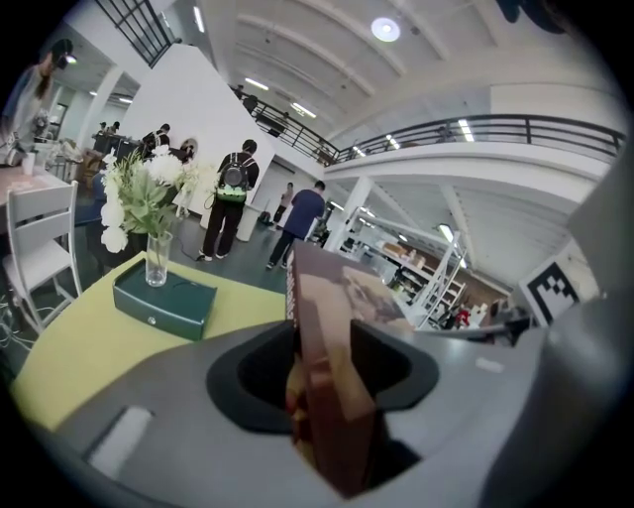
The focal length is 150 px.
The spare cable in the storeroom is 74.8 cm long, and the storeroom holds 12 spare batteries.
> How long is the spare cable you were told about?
The spare cable is 74.8 cm long.
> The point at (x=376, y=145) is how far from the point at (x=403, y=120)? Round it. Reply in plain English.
Straight-line distance, the point at (x=403, y=120) to the point at (x=376, y=145): 8 feet.
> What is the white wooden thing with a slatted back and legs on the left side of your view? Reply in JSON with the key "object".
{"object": "chair"}
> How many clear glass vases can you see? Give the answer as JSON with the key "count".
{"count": 1}
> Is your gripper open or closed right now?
Partly open, around an object
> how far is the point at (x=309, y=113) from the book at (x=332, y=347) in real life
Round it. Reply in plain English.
As the crow flies, the book at (x=332, y=347) to the point at (x=309, y=113) is 28 feet.
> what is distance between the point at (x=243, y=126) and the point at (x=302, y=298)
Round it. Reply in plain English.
A string stretched from the point at (x=243, y=126) to the point at (x=302, y=298) would measure 12 feet.
